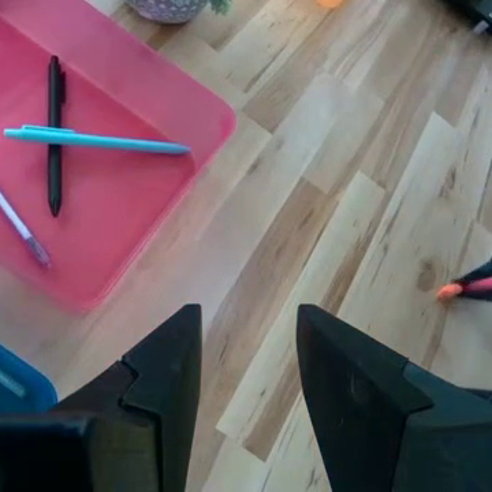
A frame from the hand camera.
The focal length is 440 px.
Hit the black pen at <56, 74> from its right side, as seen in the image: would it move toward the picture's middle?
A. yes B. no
B

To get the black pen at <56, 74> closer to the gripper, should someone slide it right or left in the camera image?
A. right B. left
A

